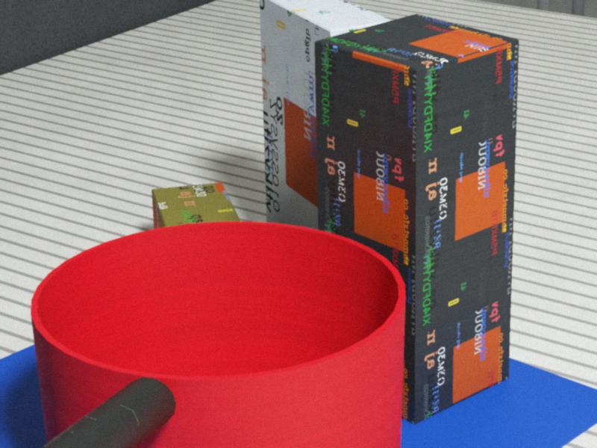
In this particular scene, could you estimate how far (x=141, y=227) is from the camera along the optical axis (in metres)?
1.057

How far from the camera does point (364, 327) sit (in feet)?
2.576

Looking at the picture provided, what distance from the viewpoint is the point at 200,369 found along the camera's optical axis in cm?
83.2

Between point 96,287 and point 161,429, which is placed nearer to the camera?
point 161,429

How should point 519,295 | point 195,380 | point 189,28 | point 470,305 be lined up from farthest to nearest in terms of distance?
point 189,28
point 519,295
point 470,305
point 195,380

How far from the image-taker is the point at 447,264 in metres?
0.786

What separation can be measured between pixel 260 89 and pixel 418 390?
57.3cm

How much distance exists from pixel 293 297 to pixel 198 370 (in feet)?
0.217

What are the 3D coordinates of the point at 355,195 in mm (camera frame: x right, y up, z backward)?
(28, 14, -789)

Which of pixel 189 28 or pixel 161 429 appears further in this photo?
pixel 189 28

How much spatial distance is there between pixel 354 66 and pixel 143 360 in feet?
0.614

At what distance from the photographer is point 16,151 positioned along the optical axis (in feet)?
3.943

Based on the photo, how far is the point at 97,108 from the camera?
129.2 centimetres

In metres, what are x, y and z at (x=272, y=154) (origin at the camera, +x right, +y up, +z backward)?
(-0.016, 0.042, -0.972)

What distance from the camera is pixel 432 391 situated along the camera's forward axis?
2.642 ft

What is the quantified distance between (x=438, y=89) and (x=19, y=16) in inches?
28.73

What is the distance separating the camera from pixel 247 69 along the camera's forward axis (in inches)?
54.43
